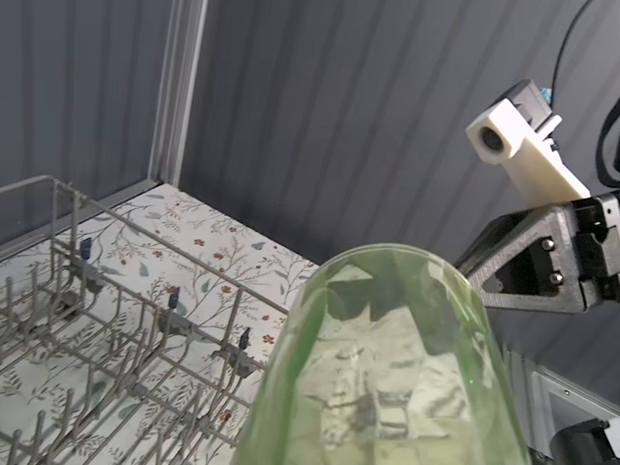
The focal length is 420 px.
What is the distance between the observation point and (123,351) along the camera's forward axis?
1.743ft

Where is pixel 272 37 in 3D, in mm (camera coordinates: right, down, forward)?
(-53, -289, 705)

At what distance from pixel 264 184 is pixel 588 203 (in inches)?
24.71

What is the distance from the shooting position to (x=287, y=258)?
77.1 cm

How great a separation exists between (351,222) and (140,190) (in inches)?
14.81

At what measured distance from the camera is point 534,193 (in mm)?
285

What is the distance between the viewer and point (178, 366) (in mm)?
503

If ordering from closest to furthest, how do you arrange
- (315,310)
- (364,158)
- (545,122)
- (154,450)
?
(315,310) → (545,122) → (154,450) → (364,158)

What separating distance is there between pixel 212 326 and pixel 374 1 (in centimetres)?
49.2

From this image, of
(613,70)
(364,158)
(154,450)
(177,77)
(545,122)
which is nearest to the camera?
(545,122)

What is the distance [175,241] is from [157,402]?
0.951 feet

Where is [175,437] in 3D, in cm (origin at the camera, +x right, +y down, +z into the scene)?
(-13.7, 20.4, 46.4)

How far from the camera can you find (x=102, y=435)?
448 millimetres

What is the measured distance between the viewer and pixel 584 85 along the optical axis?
1.812 feet

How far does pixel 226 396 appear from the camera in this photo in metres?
0.518

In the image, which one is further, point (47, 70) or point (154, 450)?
point (47, 70)

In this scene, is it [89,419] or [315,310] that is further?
[89,419]

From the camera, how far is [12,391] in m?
0.462

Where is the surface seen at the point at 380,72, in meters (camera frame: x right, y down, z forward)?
(0.114, -0.232, 0.657)

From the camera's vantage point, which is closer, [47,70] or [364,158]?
[47,70]

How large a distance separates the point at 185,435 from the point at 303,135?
47.3 cm

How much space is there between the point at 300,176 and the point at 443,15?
34.1 cm

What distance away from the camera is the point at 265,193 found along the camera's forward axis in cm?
82.4
